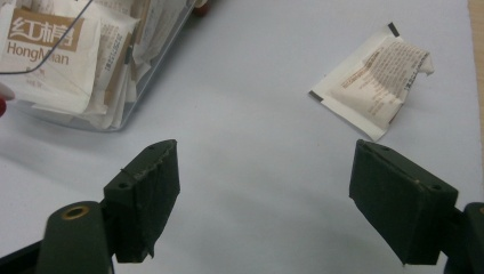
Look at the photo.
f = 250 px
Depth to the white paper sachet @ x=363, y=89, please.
Somewhere near 14.6 centimeters.
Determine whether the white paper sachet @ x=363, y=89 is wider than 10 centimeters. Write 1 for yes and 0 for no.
0
